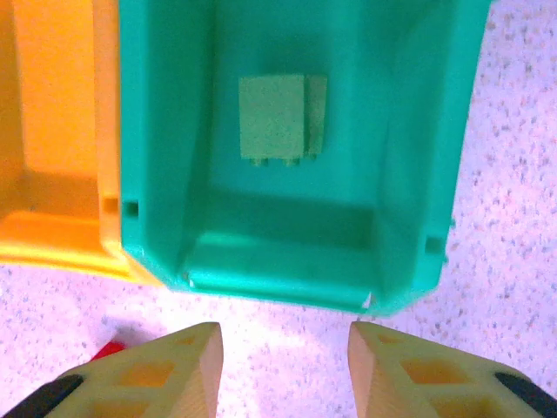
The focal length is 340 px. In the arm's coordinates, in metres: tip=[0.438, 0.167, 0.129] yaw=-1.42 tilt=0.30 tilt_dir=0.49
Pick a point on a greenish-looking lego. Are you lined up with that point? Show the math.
Greenish-looking lego: pixel (281, 106)
Going straight down, the gripper lands at: (303, 237)
Error right in the picture: about -0.007 m
Error up in the picture: about 0.071 m
Picture right, in the arm's axes = (cos(yaw), sin(yaw)) = (cos(-1.42), sin(-1.42)) = (0.150, -0.989)
Picture up, in the arm's axes = (-sin(yaw), cos(yaw)) = (0.989, 0.150)
Move = error right * picture right + error up * picture up = -0.007 * (0.150, -0.989) + 0.071 * (0.989, 0.150) = (0.069, 0.018) m
New position = tip + move = (0.438, 0.167) + (0.069, 0.018) = (0.507, 0.185) m
Length of the move = sqrt(0.069^2 + 0.018^2) = 0.071 m
Lined up (within 0.02 m)? 0.071 >= 0.02, so no
